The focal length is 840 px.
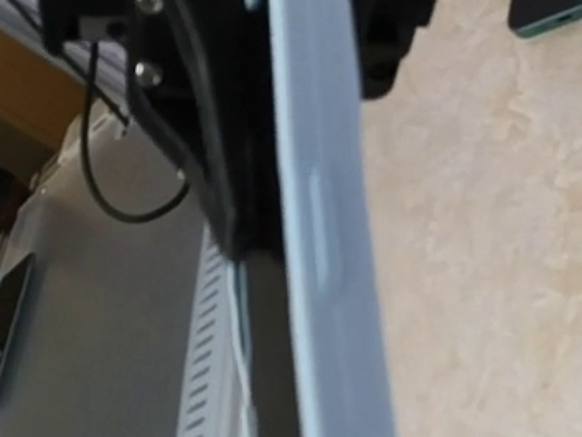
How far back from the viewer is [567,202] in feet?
1.09

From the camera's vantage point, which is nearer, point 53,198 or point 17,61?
point 53,198

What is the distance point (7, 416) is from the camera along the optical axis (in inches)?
27.77

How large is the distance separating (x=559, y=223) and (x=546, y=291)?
0.03 m

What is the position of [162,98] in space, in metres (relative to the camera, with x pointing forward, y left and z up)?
(0.191, 0.030, 0.027)

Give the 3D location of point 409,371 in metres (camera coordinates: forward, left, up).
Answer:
(0.359, -0.051, -0.066)

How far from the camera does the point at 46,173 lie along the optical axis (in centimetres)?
96.5

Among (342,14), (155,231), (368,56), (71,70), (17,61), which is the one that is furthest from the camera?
(17,61)

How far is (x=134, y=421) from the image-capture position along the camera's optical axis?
52.5cm

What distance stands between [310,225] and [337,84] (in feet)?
0.07

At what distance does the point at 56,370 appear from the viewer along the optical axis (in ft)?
2.19

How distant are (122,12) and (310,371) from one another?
0.426 ft

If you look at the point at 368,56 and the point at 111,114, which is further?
the point at 111,114

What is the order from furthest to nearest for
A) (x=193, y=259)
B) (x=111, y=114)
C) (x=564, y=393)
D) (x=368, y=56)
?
(x=111, y=114)
(x=193, y=259)
(x=564, y=393)
(x=368, y=56)

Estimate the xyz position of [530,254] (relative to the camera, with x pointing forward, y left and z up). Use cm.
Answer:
(33.5, -9.7, -1.5)

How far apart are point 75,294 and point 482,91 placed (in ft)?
1.41

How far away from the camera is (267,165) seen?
14.7 cm

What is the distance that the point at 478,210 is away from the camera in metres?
0.37

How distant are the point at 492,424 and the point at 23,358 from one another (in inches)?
21.08

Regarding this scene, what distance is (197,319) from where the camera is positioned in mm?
521

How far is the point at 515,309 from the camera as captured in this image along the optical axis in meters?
0.33

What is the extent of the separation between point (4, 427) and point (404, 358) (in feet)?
1.51

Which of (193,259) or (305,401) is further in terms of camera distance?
(193,259)
